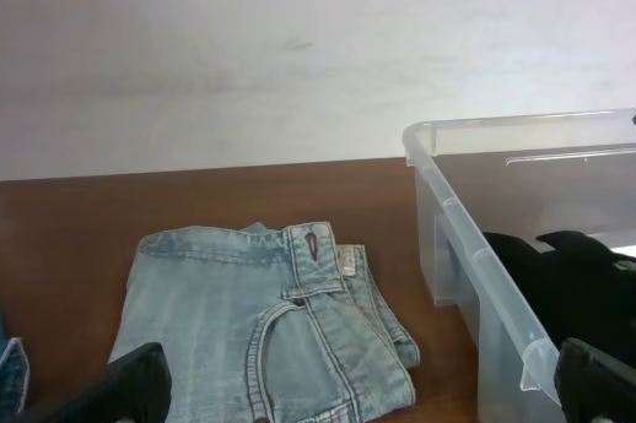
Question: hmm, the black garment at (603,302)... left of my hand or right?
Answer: right

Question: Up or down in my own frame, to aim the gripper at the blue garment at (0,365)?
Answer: down

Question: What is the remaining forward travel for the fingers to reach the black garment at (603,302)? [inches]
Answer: about 5.1 in

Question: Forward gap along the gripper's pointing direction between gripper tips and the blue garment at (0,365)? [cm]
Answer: about 11.5 cm

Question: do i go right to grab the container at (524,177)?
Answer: yes

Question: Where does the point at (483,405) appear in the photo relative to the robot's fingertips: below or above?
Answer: below

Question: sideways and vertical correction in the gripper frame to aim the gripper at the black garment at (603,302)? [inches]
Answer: 5.8 in to the right, 3.2 in down

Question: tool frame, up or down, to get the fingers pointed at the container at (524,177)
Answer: down

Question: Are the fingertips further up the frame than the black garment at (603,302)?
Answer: no

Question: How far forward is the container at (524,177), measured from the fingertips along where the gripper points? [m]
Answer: about 0.286 m

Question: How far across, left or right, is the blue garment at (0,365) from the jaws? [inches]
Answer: 9.2 in to the left

